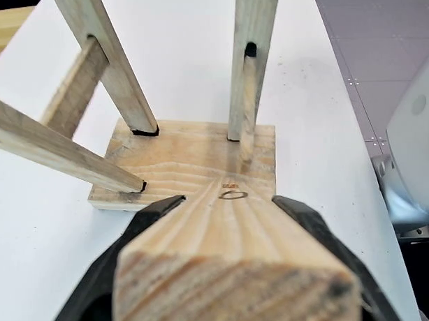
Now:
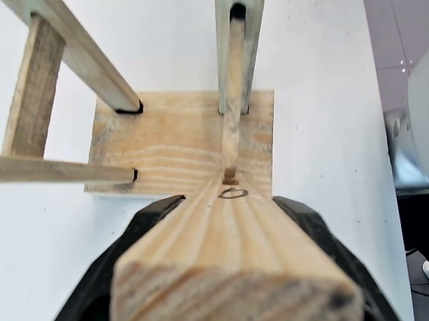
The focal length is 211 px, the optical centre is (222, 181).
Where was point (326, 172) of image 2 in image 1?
[327, 203]
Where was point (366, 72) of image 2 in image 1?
[350, 125]
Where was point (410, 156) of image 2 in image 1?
[400, 192]
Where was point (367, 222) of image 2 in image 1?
[371, 253]
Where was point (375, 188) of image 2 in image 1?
[373, 220]
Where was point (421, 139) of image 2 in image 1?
[407, 171]
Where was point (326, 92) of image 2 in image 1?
[319, 138]
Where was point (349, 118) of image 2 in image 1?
[341, 159]
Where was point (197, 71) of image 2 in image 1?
[210, 115]
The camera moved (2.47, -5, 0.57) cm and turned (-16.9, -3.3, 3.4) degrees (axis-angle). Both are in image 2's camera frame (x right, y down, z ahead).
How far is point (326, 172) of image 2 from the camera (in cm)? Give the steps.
In image 1: (327, 203)
Lens distortion: small
With the camera's turn undone = (327, 203) rotated by (16.9, 3.3, -3.4) degrees = (344, 133)
Disparity in y = 133 − 172 = -39 px
Pixels from centre = 133 − 181 = -48 px
Depth = (focal length × move down − pixels from centre × move ahead) / disparity = (211 × (-5) − (-48) × 0.57) / (-39) = (-1055 − (-27.36)) / (-39) = -1027.64 / (-39) = 26.3 cm
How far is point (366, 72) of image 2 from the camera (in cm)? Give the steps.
In image 1: (350, 125)
Lens distortion: small
With the camera's turn undone = (350, 125) rotated by (16.9, 3.3, -3.4) degrees = (382, 36)
Disparity in y = 36 − 72 = -36 px
Pixels from centre = 36 − 181 = -145 px
Depth = (focal length × move down − pixels from centre × move ahead) / disparity = (211 × (-5) − (-145) × 0.57) / (-36) = (-1055 − (-82.65)) / (-36) = -972.35 / (-36) = 27.0 cm
